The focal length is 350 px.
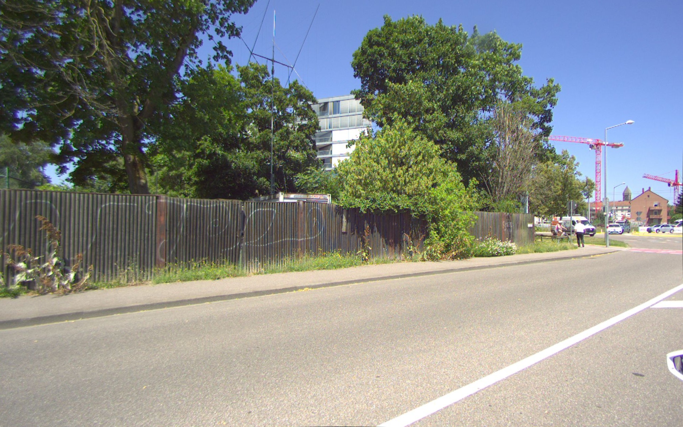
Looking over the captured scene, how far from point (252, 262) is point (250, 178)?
19.0 metres

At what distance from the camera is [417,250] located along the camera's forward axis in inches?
555

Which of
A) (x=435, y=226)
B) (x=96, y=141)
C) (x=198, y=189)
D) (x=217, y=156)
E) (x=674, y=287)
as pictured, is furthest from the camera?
(x=198, y=189)

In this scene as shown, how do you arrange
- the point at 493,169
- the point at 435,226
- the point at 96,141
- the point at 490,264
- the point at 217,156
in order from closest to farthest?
the point at 490,264 < the point at 435,226 < the point at 96,141 < the point at 493,169 < the point at 217,156

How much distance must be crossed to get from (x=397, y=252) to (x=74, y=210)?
10.2 m

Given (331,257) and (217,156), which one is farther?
(217,156)

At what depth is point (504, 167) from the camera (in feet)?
68.2

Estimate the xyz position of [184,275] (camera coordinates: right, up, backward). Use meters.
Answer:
(-3.97, -1.42, -8.70)

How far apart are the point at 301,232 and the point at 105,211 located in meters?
5.21

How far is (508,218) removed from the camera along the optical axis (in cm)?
1878

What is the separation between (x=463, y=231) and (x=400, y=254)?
10.1ft

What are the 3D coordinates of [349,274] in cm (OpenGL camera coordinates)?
(15, -152, -953)

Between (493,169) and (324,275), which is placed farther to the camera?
(493,169)

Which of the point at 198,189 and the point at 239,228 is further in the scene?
the point at 198,189

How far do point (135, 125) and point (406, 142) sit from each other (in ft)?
41.2

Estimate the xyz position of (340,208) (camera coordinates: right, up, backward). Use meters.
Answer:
(-0.14, 0.25, -11.99)

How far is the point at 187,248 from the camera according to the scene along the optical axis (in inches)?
358

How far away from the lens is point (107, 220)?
810cm

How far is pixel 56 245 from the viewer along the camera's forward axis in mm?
7401

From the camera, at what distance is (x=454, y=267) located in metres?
11.7

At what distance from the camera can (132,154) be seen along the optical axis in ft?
53.1

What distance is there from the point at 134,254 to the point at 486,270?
10012 millimetres

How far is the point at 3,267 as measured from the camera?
704cm
